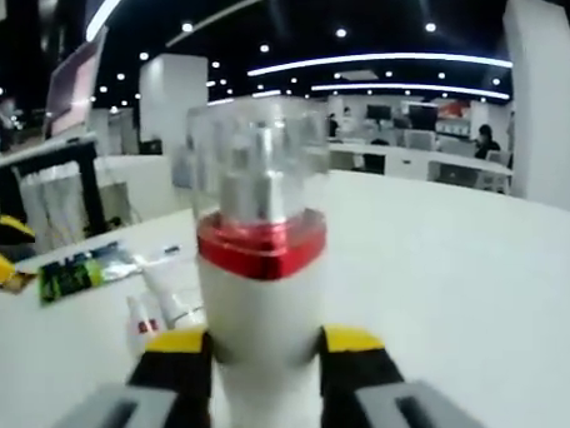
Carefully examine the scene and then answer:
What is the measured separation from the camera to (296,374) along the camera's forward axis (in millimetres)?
87

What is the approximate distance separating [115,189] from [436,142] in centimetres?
356.7

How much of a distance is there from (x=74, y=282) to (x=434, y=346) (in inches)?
15.33

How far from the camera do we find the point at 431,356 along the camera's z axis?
0.161 metres

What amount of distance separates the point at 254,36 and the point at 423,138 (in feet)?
10.448

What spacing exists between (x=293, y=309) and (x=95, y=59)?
0.589 meters

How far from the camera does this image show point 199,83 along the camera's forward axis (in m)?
4.119

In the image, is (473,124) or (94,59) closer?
(94,59)

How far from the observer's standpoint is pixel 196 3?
97.66 inches

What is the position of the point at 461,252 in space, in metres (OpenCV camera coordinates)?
(0.265, 0.057, 0.322)

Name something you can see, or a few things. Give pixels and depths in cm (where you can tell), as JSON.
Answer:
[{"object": "white table", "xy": [490, 326]}, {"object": "tall white bottle", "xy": [259, 288], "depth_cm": 7.0}]

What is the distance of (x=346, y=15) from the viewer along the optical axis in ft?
9.435

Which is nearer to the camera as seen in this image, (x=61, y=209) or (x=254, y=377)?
(x=254, y=377)

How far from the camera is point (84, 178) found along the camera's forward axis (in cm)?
53.7

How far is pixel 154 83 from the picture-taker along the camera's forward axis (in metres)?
3.714

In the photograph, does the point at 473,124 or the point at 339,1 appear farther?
the point at 473,124

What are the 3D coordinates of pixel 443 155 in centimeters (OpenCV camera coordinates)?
(148.4, -53.0, 207.4)

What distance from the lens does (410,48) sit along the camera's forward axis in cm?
347.0
